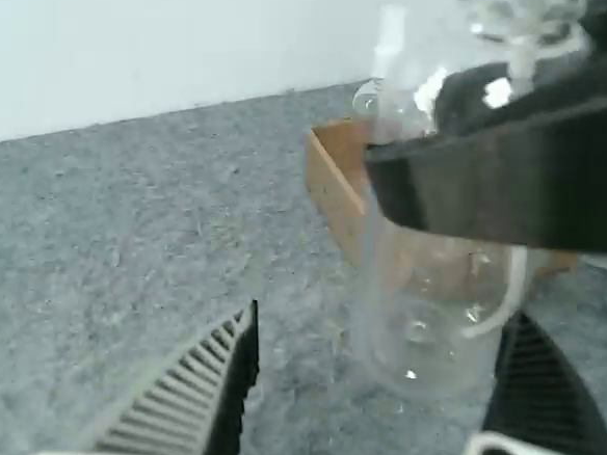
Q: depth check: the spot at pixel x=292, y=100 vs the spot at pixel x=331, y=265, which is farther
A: The spot at pixel x=292, y=100.
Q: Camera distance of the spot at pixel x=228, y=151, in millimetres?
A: 418mm.
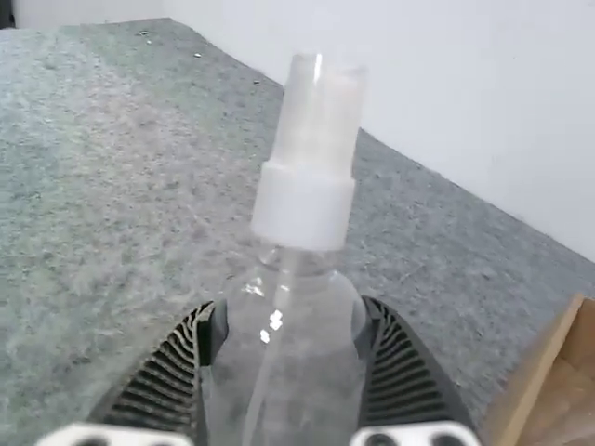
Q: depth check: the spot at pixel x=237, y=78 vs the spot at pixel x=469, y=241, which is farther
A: The spot at pixel x=237, y=78.
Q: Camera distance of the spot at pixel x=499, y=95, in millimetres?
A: 401mm.
